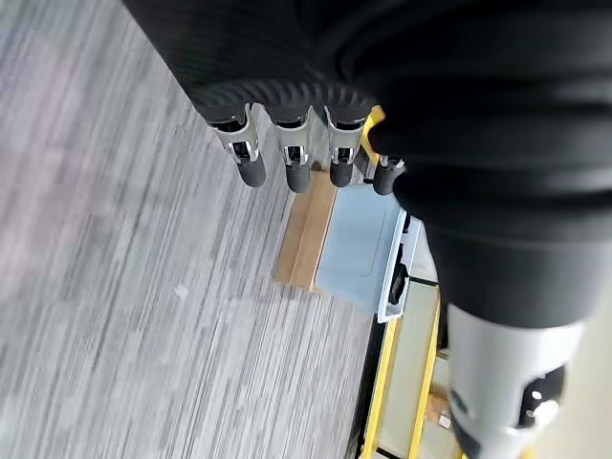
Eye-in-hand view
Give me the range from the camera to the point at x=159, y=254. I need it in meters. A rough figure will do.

roughly 0.62 m

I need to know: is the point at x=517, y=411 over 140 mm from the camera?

no

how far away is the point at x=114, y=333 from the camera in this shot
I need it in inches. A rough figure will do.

roughly 23 in

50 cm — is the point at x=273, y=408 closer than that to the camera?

no

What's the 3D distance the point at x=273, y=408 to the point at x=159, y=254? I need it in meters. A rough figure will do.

roughly 0.83 m

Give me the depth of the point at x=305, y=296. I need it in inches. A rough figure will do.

roughly 47 in

